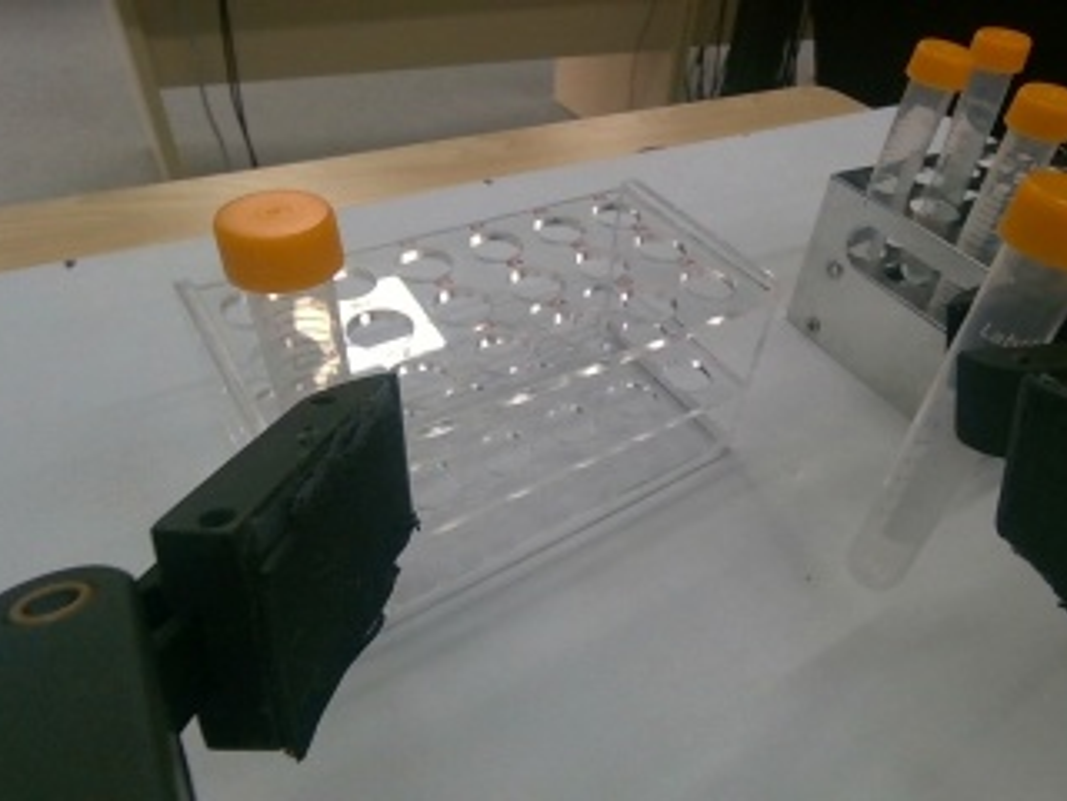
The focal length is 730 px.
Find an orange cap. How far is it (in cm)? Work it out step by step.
Pixel: (275, 228)
Endpoints: (220, 256), (336, 226)
Size in pixels = √((336 - 220)² + (256 - 226)²) = 120 px
Physical size ≈ 2.0 cm
Distance from the camera = focal length · physical size / size in pixels = 730 · 2.0 / 120 = 12.2 cm
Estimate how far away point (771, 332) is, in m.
0.334
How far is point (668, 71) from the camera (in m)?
1.765
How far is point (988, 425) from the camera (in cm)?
14.0
